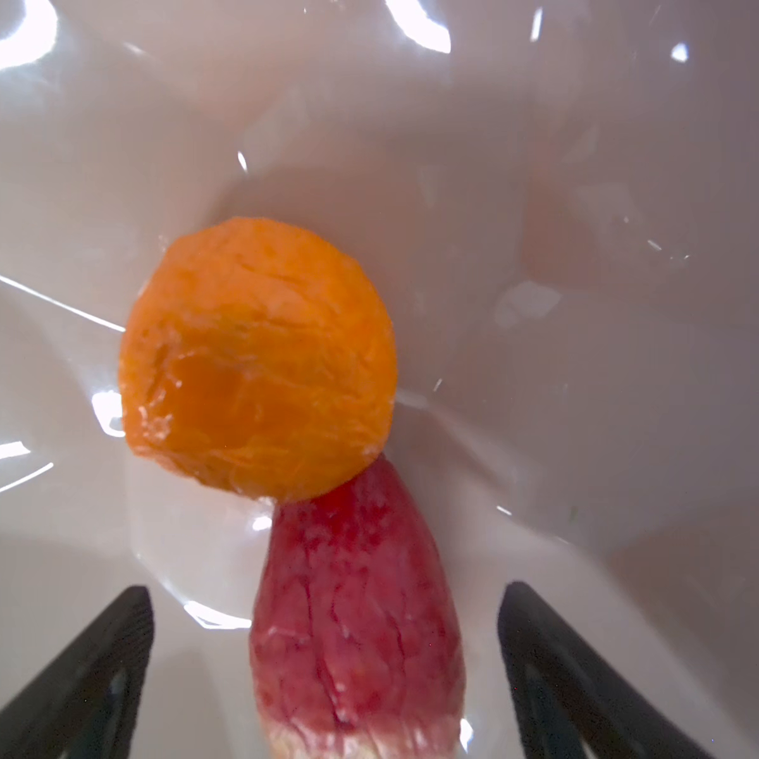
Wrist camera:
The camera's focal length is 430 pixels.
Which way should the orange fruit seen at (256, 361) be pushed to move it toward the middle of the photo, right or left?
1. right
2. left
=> 1
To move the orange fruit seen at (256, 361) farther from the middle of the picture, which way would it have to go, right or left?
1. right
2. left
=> 2
